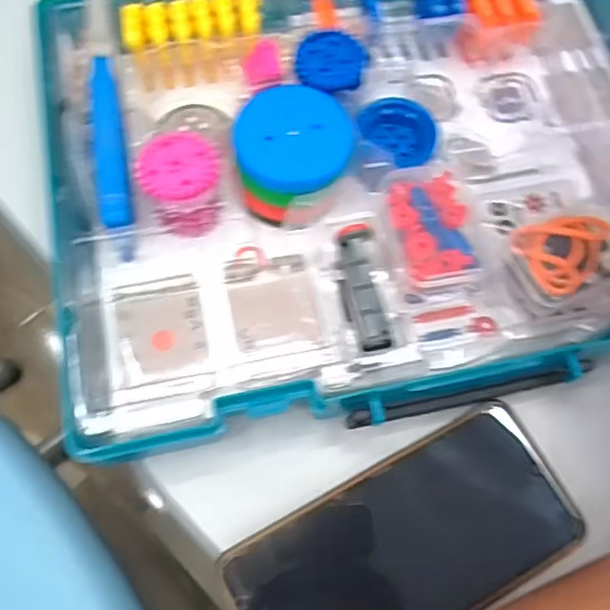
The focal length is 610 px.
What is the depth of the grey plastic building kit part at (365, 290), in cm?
29.1
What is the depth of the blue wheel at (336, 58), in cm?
32.9
